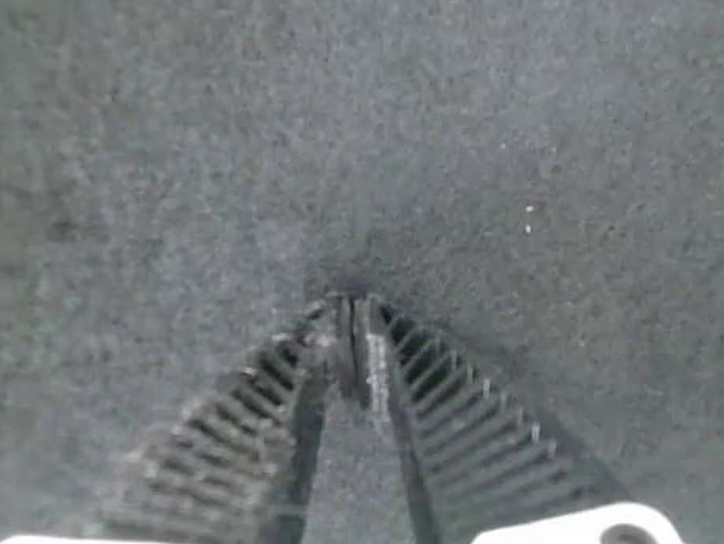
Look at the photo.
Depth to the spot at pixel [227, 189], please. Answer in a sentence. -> That's 11.5 centimeters.
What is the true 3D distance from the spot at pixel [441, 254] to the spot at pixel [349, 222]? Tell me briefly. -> ~1.6 centimeters
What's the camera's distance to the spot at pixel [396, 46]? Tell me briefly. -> Depth: 10.8 centimeters.
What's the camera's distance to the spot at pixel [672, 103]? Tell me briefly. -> Estimated at 11.1 centimeters.
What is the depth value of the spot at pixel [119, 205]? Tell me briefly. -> Maybe 11.6 centimeters.
